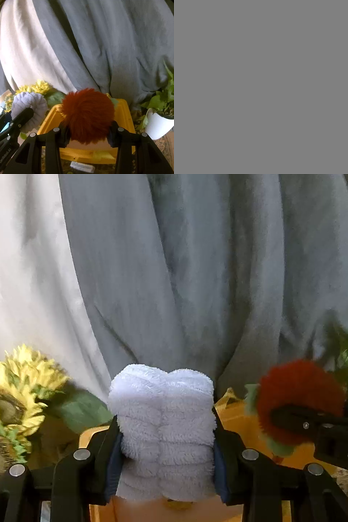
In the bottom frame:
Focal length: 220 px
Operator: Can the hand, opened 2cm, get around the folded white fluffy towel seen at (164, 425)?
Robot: No.
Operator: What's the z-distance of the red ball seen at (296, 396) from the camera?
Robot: 14.0cm.
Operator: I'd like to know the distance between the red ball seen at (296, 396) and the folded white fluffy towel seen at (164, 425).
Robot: 10.6cm.
